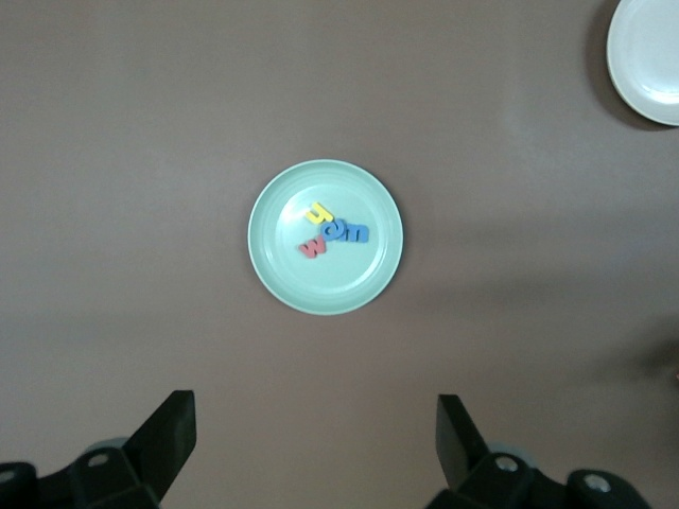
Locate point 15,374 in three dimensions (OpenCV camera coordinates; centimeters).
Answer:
(-47.2, 16.7, 58.8)

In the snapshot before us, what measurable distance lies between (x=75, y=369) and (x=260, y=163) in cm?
39.8

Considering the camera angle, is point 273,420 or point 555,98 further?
point 273,420

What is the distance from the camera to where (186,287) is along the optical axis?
567mm

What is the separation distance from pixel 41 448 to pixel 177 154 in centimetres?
47.7

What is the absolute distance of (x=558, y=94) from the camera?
0.527 m

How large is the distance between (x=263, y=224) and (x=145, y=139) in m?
0.195

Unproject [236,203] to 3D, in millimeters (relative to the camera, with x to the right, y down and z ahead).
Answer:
(-143, -75, 552)

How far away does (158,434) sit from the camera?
0.123 meters

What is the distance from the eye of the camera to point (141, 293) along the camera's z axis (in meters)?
0.569

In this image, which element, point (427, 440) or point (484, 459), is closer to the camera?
point (484, 459)

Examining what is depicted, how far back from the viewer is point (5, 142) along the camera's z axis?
21.60 inches

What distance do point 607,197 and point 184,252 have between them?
1.879 ft

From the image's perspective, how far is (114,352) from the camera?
58.1 cm

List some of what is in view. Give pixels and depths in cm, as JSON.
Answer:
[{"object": "small blue rounded letter", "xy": [334, 232], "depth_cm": 53.9}]

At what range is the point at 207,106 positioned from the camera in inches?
21.16

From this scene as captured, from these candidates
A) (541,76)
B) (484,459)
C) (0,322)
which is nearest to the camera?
(484,459)

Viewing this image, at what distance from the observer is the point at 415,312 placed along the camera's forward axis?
565mm
